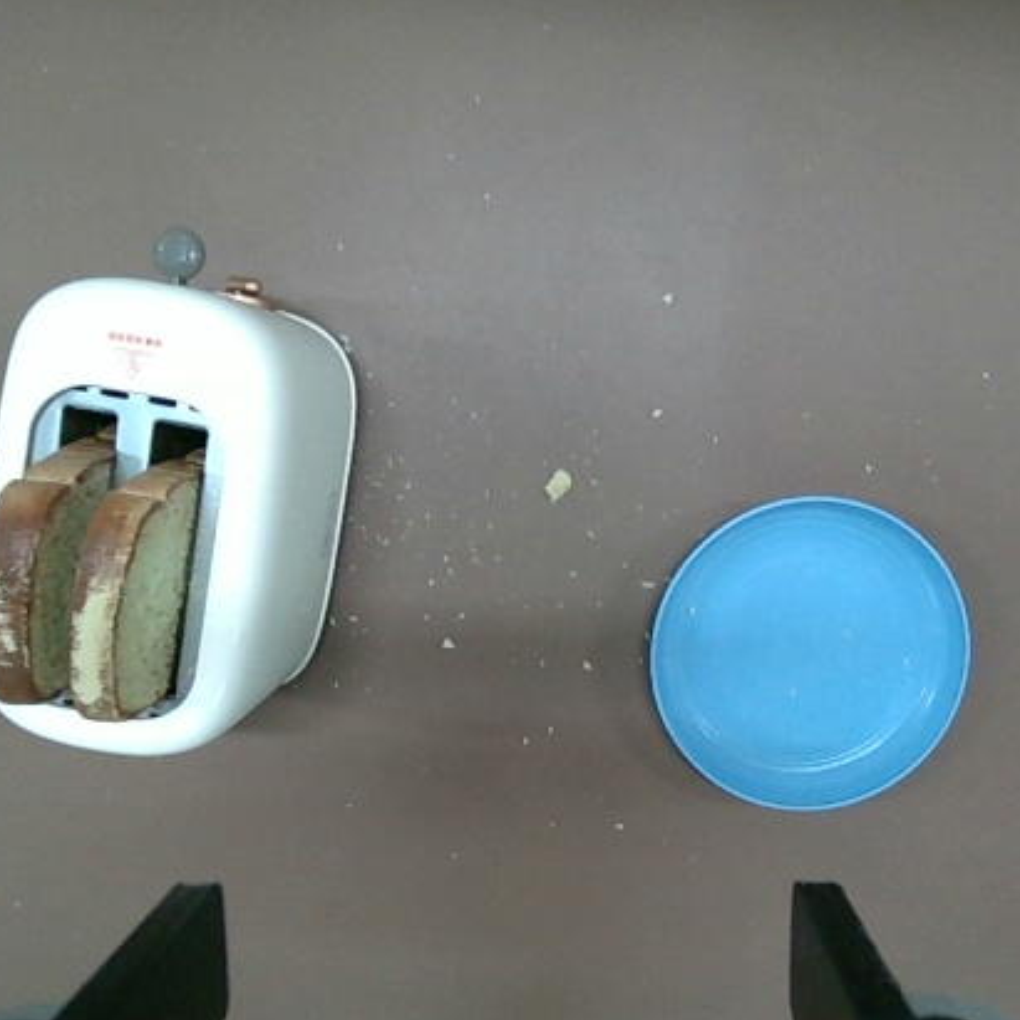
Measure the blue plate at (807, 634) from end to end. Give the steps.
True size ≈ 19.9 cm
Opposite edges: (651, 652), (969, 652)
Size in pixels = 969 − 651 = 318 px
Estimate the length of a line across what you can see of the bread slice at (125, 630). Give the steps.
True size ≈ 10.6 cm
Opposite edges: (114, 719), (146, 470)
Size in pixels = √((146 − 114)² + (719 − 470)²) = 251 px
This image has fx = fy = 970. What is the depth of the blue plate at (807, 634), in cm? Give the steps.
Depth = focal length × true size / size in pixels = 970 × 19.9 / 318 = 60.7 cm
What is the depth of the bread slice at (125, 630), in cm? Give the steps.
Depth = focal length × true size / size in pixels = 970 × 10.6 / 251 = 41.0 cm
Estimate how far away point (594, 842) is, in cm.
63.0
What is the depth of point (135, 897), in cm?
63.0
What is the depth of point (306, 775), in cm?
62.1
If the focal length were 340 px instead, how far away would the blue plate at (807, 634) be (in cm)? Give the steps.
Depth = focal length × true size / size in pixels = 340 × 19.9 / 318 = 21.3 cm
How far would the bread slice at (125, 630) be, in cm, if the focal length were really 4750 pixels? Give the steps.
Depth = focal length × true size / size in pixels = 4750 × 10.6 / 251 = 200.6 cm
